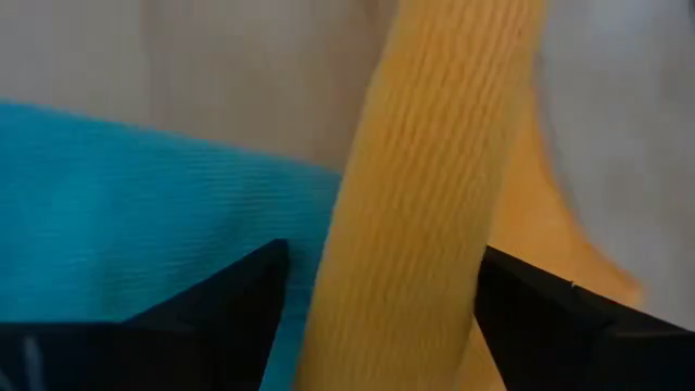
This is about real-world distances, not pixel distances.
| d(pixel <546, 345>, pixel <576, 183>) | 13.8 centimetres |
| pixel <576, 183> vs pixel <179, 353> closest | pixel <179, 353> |
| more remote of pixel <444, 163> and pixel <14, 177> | pixel <14, 177> |
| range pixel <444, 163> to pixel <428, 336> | 4.0 centimetres |
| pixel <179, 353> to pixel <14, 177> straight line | 9.0 centimetres |
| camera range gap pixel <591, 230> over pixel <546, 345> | 10.6 centimetres |
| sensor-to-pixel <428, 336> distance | 8.2 centimetres |
